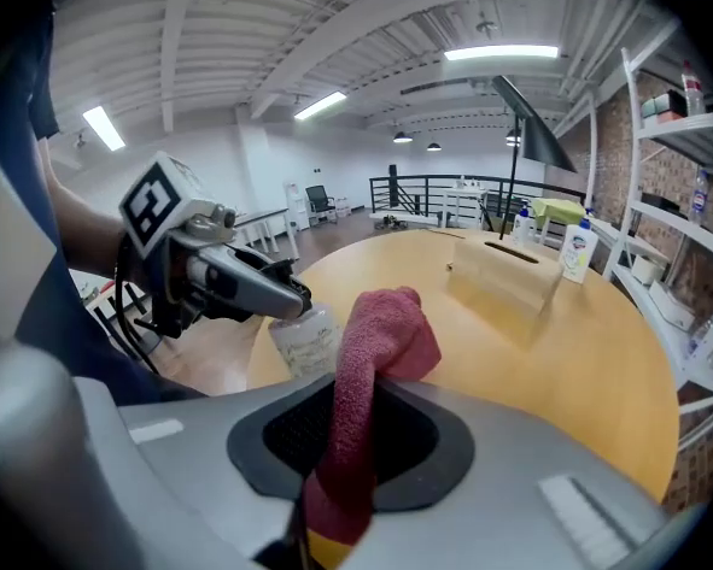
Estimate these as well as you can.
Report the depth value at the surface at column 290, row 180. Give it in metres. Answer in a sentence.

Seen from the camera, the surface at column 290, row 180 lies at a depth of 3.63 meters.

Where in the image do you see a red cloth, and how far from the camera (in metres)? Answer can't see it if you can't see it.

column 377, row 338, 0.10 meters

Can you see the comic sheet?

No.

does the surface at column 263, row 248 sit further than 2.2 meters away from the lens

Yes.

